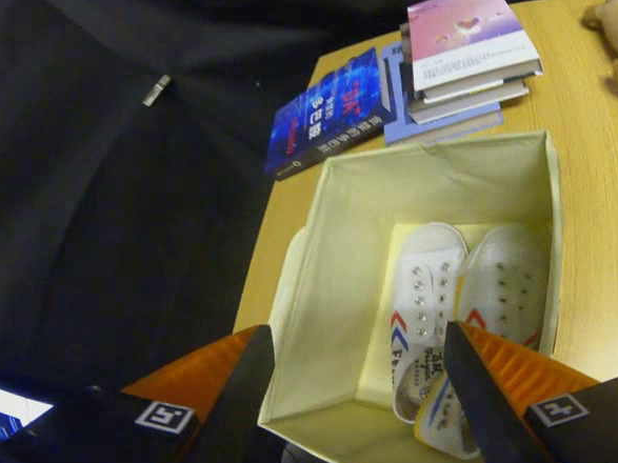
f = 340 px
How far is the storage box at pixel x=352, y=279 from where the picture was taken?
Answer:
~35 cm
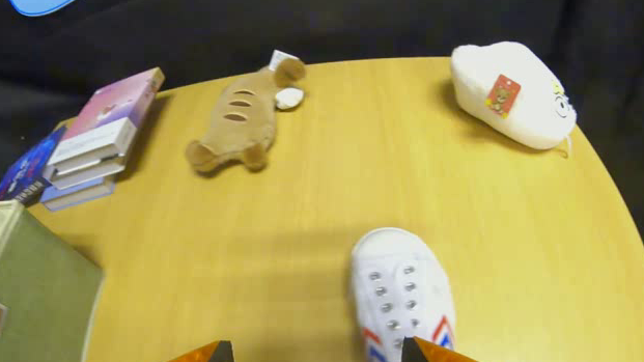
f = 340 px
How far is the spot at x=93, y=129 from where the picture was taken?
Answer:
~47 cm
